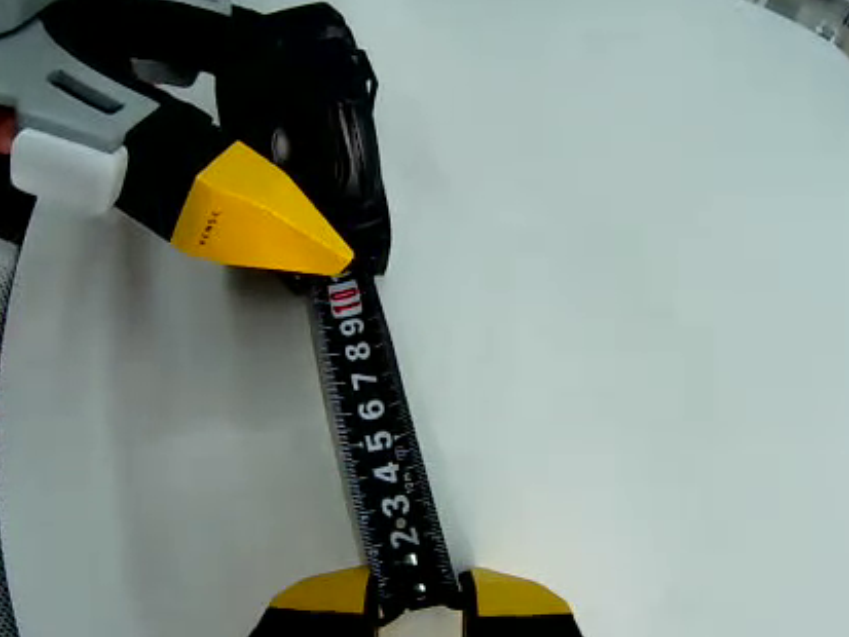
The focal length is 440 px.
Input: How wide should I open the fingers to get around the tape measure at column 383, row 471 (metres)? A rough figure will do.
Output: about 0.02 metres
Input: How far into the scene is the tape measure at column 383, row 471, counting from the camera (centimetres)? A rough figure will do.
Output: about 11 centimetres
